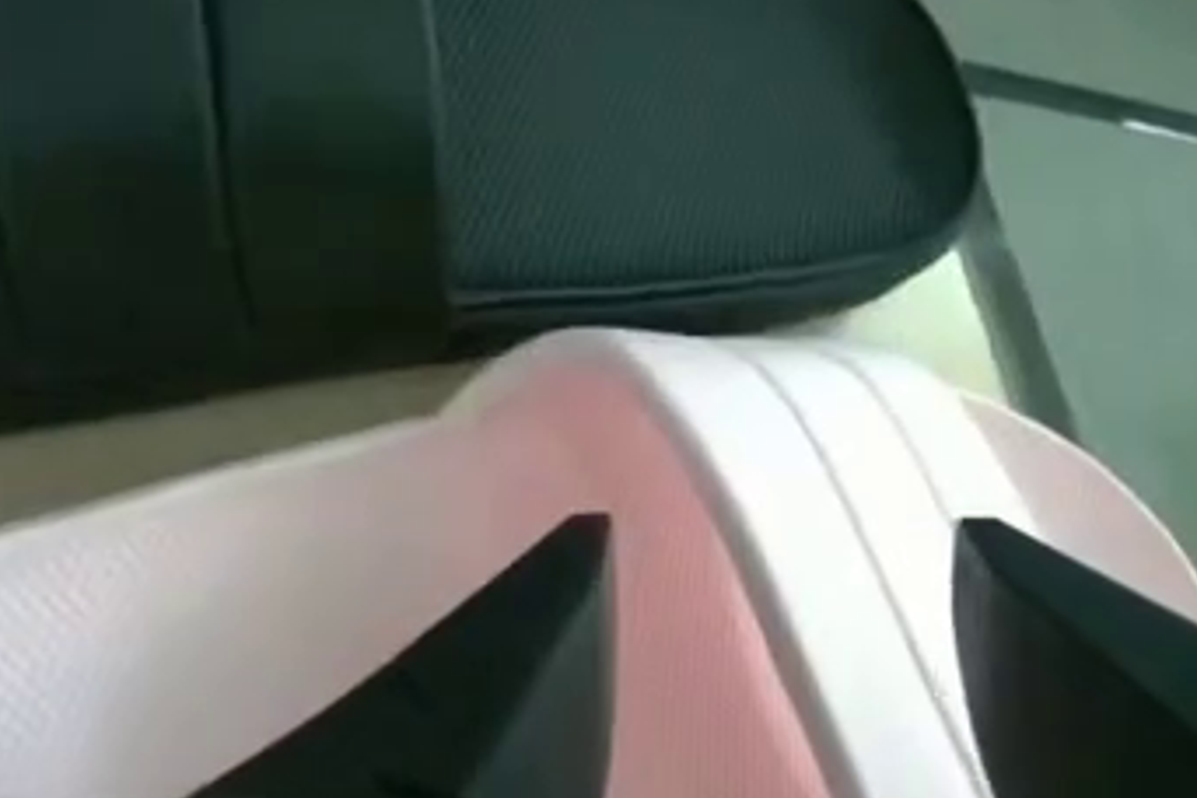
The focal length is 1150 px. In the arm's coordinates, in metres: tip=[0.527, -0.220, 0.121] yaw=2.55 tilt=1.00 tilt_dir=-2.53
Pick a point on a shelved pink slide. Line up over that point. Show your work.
Shelved pink slide: at (36, 666)
Going straight down, the gripper lands at: (746, 599)
Gap right in the picture ≈ -0.063 m
Gap up in the picture ≈ -0.006 m
Picture right, in the arm's axes = (cos(yaw), sin(yaw)) = (cos(2.55), sin(2.55)) = (-0.830, 0.558)
Picture up, in the arm's axes = (-sin(yaw), cos(yaw)) = (-0.558, -0.830)
Move = gap right · picture right + gap up · picture up = -0.063 · (-0.830, 0.558) + (-0.006) · (-0.558, -0.830) = (0.056, -0.030) m
New position = tip + move = (0.527, -0.220) + (0.056, -0.030) = (0.583, -0.250) m
Distance to move = √(0.056² + (-0.030)²) = 0.064 m
Lined up already (within 0.02 m)? 0.064 ≥ 0.02, so no
